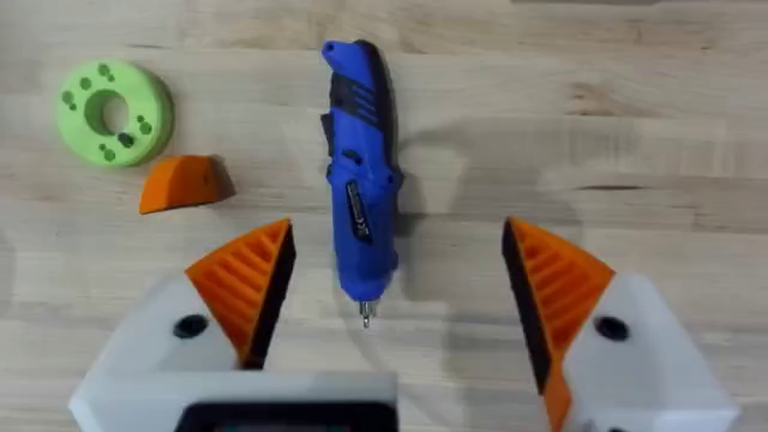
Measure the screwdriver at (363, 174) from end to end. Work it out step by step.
Physical size ≈ 19.8 cm
Opposite edges: (352, 43), (375, 301)
Size in pixels = √((375 − 352)² + (301 − 43)²) = 259 px
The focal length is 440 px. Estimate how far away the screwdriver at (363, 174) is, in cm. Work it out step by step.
Distance from the camera = focal length × physical size / size in pixels = 440 × 19.8 / 259 = 33.6 cm
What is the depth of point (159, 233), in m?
0.384
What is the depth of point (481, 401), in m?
0.383
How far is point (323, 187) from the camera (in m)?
0.374
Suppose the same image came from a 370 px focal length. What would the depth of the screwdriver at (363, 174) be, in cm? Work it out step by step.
Distance from the camera = focal length × physical size / size in pixels = 370 × 19.8 / 259 = 28.3 cm
